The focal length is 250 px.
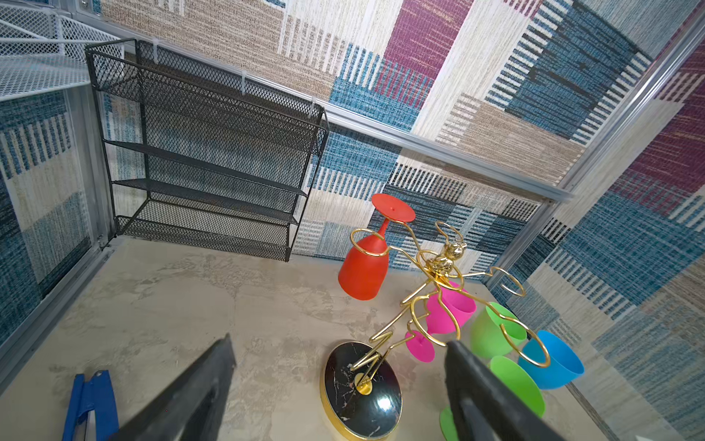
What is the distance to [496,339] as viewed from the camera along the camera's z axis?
0.483 m

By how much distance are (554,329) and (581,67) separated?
675 mm

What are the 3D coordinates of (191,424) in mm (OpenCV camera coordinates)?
(-40, 54, 67)

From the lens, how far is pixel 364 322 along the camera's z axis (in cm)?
59.2

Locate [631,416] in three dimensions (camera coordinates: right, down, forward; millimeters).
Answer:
(689, 445, 581)

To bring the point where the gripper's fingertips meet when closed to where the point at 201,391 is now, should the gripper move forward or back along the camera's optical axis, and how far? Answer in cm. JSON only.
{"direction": "back", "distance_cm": 2.4}

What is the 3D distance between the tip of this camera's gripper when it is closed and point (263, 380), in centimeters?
41.5

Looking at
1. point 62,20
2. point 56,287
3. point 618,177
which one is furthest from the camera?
point 618,177

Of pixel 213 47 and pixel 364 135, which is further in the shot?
pixel 364 135

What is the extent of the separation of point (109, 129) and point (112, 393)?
433 millimetres

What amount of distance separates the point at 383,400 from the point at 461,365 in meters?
0.445

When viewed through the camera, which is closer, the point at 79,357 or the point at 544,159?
the point at 79,357

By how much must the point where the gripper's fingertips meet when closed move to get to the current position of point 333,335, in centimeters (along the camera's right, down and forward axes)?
(-1.1, 19.8, 44.3)

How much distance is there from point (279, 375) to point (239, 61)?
0.545m

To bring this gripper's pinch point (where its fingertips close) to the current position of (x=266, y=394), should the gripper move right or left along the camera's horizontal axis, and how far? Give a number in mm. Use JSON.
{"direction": "left", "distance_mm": 117}

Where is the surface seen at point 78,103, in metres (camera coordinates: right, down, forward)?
(-0.463, -0.183, 0.439)

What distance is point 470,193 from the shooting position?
745 millimetres

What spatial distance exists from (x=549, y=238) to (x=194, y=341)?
1.014m

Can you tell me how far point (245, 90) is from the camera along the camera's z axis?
18.11 inches

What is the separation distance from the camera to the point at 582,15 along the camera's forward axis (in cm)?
52.2

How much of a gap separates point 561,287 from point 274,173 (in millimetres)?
899

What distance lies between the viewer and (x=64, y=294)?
1.457ft

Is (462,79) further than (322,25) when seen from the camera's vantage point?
Yes

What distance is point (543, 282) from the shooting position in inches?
31.32

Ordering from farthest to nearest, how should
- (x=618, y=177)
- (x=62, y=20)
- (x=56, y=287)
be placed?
(x=618, y=177) > (x=56, y=287) > (x=62, y=20)

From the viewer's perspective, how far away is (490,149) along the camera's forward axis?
2.195 feet

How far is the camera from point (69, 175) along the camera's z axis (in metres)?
0.463
